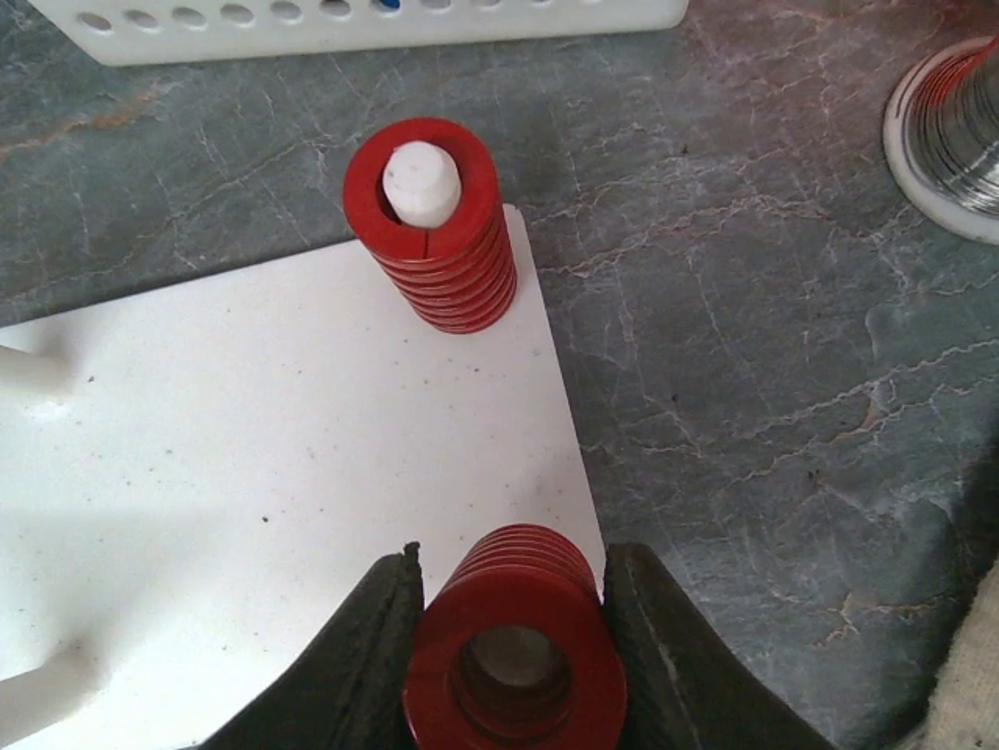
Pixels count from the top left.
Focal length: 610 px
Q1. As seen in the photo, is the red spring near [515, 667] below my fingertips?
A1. Yes

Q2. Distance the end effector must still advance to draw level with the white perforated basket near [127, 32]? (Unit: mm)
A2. 133 millimetres

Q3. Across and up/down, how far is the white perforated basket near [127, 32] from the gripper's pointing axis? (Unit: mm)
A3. Left by 113 millimetres, up by 82 millimetres

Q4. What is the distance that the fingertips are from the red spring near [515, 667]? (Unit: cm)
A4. 1.3 centimetres

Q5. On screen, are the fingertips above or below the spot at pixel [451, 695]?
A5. Above

